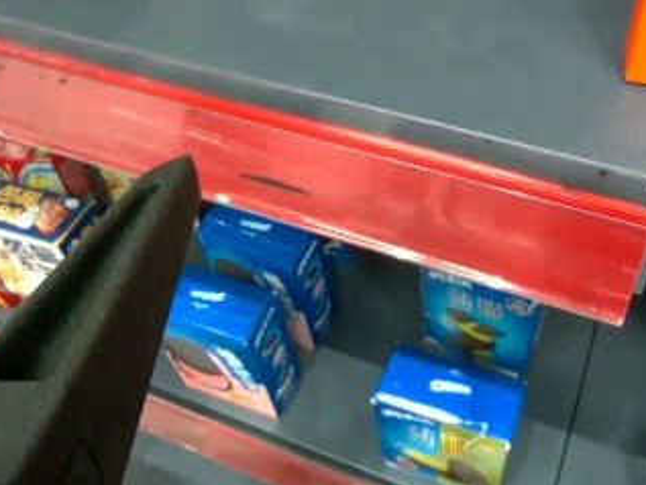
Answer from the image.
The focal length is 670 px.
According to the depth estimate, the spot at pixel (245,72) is 25 cm from the camera.
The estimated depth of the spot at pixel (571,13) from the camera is 25 cm.
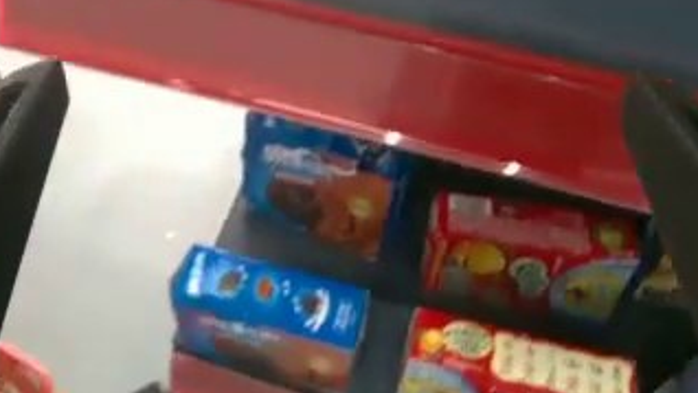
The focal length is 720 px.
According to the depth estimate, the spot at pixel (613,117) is 23 cm from the camera.
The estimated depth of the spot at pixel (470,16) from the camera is 23 cm.
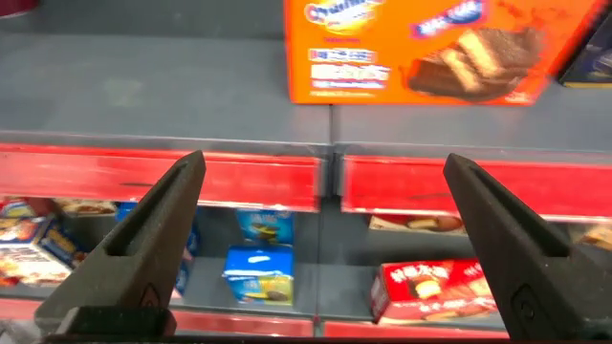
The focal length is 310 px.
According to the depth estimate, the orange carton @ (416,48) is 21 cm from the camera.
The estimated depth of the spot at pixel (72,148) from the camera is 22 cm.
